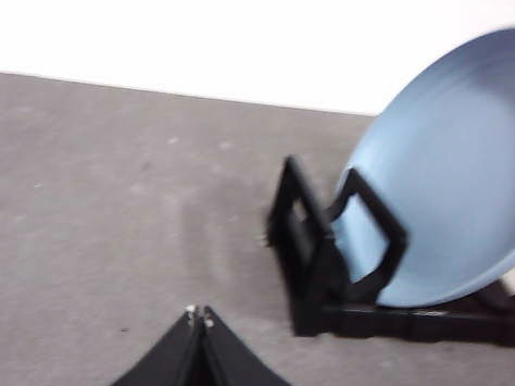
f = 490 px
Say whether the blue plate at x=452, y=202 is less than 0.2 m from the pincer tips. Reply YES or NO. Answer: NO
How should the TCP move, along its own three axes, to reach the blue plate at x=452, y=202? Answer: right: 0.177 m / down: 0.036 m / forward: 0.216 m
